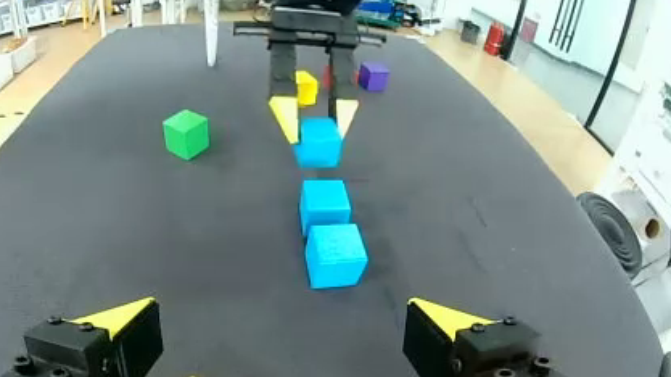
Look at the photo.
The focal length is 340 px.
Measured from the camera, the green cube located at (185, 131) is 276 mm away.
The green cube located at (185, 131) is roughly 40 mm across.
The direct distance between the green cube located at (185, 131) and the blue cube located at (337, 256) works out to 167 mm.
